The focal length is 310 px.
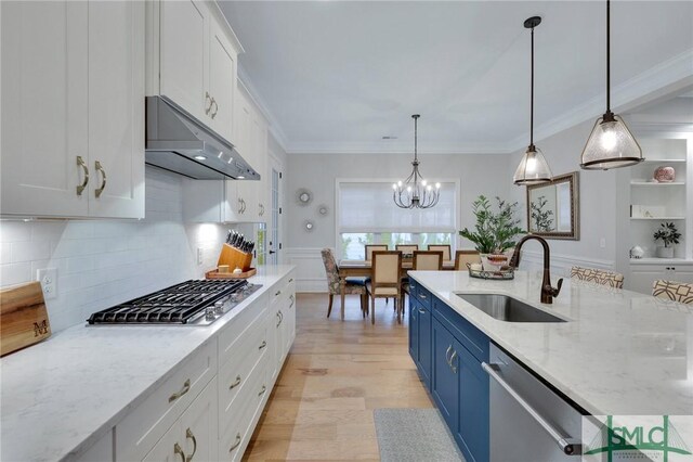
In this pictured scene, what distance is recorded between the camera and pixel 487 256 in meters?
2.58

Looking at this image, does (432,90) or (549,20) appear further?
(432,90)

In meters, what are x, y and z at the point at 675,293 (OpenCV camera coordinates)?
(2.14, 0.41, 2.03)

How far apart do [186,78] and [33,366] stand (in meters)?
1.31

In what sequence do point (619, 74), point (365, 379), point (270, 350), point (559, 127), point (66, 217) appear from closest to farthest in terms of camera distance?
point (66, 217)
point (270, 350)
point (365, 379)
point (619, 74)
point (559, 127)

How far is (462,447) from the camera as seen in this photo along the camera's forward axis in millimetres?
1628

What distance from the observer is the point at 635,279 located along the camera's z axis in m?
3.73

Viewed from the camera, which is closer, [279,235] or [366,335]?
[366,335]

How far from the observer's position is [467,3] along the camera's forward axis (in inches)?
89.3

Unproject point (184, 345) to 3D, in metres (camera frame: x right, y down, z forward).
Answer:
(-0.58, 0.41, 1.11)

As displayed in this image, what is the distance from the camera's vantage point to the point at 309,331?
12.9 ft

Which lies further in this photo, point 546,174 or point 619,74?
point 619,74

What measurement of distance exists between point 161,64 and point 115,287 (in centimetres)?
110

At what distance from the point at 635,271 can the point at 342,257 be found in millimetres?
4315

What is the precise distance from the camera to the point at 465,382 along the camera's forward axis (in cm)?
162

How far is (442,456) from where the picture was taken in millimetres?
1851

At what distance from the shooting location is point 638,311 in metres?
1.52

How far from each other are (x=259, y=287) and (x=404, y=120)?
11.9 ft

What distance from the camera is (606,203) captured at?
12.7ft

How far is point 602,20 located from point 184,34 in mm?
3008

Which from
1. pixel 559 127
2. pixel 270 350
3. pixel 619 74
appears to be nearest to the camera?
pixel 270 350

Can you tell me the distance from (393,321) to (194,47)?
3827 millimetres

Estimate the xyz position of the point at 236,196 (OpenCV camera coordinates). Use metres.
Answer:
(-0.87, -0.27, 2.47)
